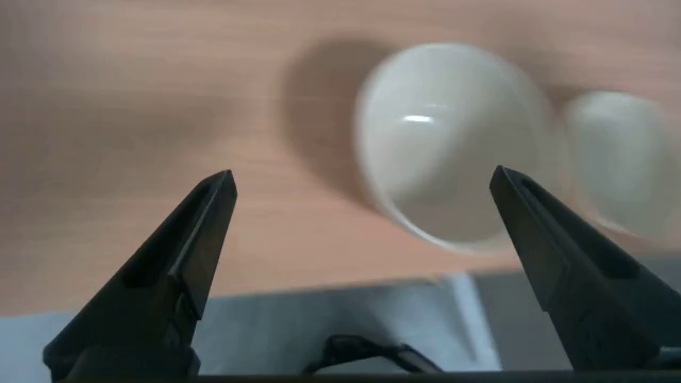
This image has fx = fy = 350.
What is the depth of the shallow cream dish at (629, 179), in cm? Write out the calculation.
True size ≈ 14.4 cm
Edge pixels: (613, 92), (640, 236)
Size in pixels = √((640 − 613)² + (236 − 92)²) = 147 px
Depth = focal length × true size ÷ size in pixels = 350 × 14.4 ÷ 147 = 34.3 cm
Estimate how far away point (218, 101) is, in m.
0.279
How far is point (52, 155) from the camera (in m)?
0.246
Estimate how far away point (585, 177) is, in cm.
34.7
